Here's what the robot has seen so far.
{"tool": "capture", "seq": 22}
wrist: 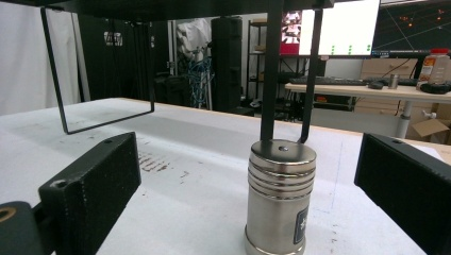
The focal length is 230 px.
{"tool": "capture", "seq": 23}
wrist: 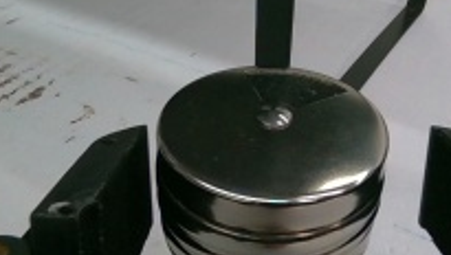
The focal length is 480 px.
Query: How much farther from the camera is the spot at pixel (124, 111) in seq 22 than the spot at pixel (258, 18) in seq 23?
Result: 16.7 inches
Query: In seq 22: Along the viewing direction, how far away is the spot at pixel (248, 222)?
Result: ~6.1 inches
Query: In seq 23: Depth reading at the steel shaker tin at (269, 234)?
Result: ~2.4 inches
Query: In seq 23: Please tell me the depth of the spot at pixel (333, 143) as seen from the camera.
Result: ~2.6 inches
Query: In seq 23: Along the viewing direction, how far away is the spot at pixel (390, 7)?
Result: ~12.3 inches
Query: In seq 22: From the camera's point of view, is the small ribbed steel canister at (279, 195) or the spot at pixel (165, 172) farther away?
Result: the spot at pixel (165, 172)
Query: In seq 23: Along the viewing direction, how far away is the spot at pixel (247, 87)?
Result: ~3.1 inches
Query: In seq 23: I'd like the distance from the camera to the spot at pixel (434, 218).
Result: ~3.7 inches
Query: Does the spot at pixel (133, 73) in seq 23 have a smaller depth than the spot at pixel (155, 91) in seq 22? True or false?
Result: true
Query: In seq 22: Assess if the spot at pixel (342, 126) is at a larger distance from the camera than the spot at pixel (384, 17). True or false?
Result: true
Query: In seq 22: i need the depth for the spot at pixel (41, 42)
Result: ~60.6 inches
